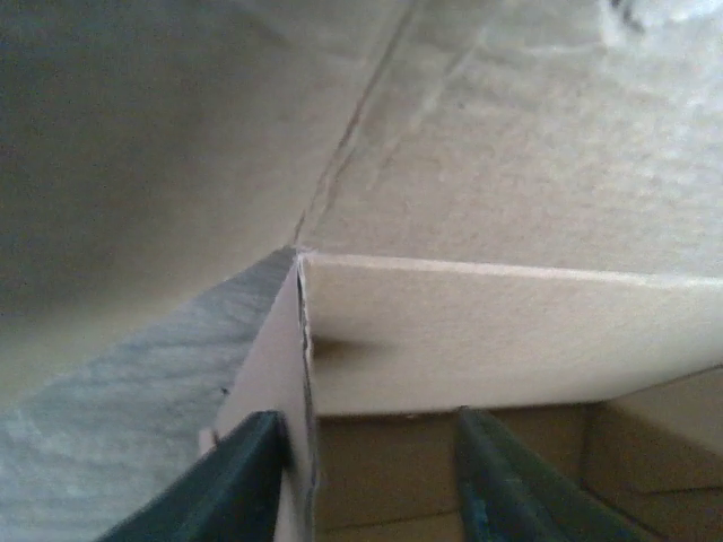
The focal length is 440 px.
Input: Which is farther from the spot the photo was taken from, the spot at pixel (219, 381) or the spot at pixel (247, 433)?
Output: spot at pixel (219, 381)
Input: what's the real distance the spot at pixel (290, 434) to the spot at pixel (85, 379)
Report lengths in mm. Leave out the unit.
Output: 197
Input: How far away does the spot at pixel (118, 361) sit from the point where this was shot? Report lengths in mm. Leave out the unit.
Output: 239
